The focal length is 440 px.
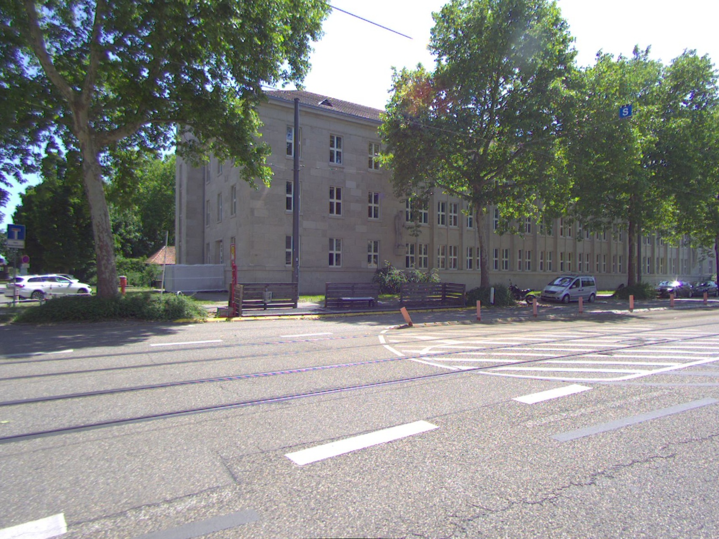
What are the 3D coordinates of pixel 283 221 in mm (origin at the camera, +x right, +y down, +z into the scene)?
(-5013, -3036, 29169)

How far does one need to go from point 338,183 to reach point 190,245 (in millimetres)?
14757

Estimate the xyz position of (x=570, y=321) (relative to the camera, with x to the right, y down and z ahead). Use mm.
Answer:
(6537, 1570, 13839)

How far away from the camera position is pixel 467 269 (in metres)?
38.3

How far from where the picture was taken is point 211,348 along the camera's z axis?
28.2 ft

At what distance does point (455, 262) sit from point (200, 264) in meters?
20.7

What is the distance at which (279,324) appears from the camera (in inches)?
515

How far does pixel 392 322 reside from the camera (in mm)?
13263

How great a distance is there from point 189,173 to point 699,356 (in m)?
37.2

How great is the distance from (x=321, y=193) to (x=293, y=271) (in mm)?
8351

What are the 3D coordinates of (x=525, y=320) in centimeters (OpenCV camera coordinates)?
(534, 157, 1426)

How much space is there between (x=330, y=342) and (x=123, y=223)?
2470 inches

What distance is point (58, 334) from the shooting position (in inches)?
429

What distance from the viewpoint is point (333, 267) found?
102ft

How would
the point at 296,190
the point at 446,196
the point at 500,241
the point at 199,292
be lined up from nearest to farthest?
1. the point at 199,292
2. the point at 296,190
3. the point at 446,196
4. the point at 500,241

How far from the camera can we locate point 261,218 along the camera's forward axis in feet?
92.8

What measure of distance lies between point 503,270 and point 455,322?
1154 inches

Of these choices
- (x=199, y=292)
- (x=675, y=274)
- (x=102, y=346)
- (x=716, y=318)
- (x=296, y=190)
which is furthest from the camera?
(x=675, y=274)

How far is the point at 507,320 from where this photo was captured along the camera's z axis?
46.5ft

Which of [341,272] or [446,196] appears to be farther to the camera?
[446,196]

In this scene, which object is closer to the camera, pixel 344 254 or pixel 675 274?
pixel 344 254

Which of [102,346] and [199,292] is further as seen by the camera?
[199,292]

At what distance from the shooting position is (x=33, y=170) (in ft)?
51.4
